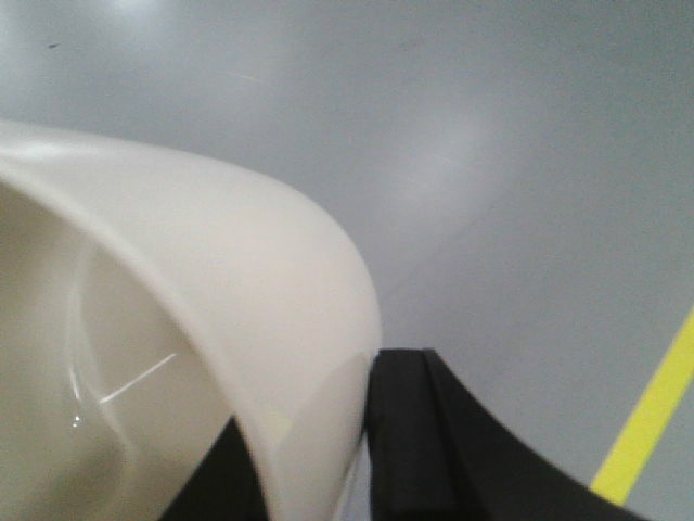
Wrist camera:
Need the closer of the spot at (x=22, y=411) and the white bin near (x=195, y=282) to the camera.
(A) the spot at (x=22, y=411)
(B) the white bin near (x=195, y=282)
(B) the white bin near (x=195, y=282)

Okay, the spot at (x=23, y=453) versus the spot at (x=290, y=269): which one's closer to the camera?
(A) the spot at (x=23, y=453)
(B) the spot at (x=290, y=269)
(B) the spot at (x=290, y=269)

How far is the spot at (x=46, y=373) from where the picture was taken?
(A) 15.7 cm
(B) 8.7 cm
(A) 15.7 cm

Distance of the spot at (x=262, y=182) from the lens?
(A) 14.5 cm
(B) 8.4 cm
(A) 14.5 cm

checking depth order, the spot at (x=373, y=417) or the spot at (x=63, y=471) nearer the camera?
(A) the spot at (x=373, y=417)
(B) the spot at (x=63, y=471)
(A) the spot at (x=373, y=417)

